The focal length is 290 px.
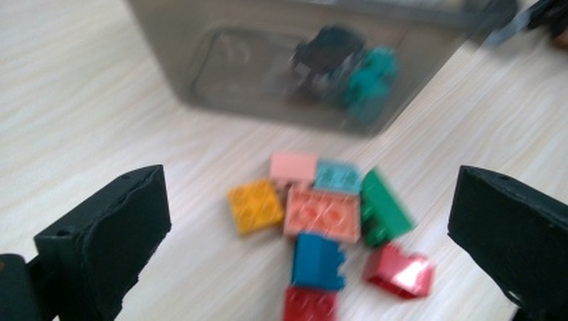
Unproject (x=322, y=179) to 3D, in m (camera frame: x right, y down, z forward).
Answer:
(0.027, 0.013, 0.202)

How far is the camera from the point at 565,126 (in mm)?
283

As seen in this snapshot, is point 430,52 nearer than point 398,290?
Yes

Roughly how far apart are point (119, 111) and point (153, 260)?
0.137 meters

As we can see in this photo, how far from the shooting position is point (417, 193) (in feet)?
0.770

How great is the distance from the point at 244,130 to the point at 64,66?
0.187 m

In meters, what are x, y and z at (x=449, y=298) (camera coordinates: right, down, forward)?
(0.113, 0.094, 0.196)

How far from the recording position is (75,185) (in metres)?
0.217

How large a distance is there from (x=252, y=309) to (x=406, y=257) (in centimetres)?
10.2

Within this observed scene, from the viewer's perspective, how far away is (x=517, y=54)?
13.16 inches

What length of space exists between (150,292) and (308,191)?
12.2cm

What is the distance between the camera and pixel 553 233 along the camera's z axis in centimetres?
6.0

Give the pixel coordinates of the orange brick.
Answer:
[322, 213]

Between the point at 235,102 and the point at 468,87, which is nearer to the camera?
the point at 235,102

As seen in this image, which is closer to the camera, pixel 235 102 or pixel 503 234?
pixel 503 234

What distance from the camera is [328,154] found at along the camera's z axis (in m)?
0.247

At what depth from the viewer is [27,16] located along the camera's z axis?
1.005ft

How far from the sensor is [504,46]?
340 mm
